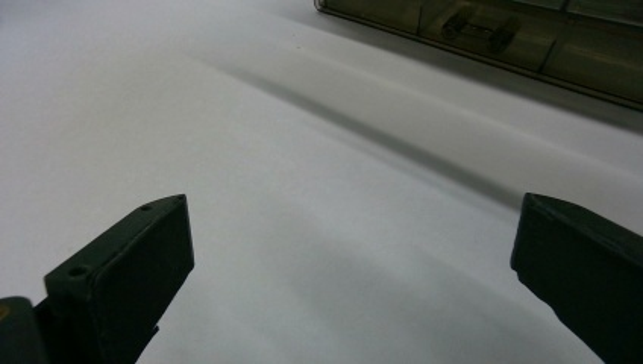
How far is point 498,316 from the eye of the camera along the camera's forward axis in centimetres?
11.2

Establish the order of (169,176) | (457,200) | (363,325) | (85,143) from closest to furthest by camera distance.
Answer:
(363,325), (457,200), (169,176), (85,143)

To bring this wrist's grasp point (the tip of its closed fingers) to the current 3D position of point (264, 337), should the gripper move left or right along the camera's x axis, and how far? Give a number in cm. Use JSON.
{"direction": "left", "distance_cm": 2.9}

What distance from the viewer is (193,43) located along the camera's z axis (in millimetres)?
235

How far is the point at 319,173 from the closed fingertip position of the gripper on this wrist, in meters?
0.045

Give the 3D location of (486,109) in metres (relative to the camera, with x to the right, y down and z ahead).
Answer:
(0.084, -0.037, 0.167)

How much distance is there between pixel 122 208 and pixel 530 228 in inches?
6.44

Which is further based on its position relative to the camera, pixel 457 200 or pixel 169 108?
pixel 169 108

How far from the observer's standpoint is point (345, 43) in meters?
0.214

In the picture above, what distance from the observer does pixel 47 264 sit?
14.2cm

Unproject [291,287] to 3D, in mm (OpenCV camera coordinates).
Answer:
(-11, 40, 125)

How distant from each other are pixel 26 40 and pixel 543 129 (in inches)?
14.63

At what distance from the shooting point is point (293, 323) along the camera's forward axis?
11.8 cm

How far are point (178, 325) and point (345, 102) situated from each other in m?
0.132

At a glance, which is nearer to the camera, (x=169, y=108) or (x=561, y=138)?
(x=561, y=138)

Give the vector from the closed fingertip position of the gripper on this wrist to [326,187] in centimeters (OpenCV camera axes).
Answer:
(-0.6, -0.4, 3.8)

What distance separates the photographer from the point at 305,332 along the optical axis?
11.5 cm

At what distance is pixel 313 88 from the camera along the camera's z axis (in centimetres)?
19.1

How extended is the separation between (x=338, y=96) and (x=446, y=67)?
0.065 m

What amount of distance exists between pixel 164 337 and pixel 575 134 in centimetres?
19.6

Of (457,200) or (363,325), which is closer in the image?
(363,325)

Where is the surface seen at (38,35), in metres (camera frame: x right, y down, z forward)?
(-0.230, -0.119, 0.267)

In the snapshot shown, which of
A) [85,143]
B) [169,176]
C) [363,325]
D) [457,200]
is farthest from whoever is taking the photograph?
[85,143]

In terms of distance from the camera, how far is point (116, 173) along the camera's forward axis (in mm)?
169

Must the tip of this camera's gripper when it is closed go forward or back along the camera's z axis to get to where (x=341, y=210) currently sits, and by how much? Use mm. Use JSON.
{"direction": "forward", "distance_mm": 30}

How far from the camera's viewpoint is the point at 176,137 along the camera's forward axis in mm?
180
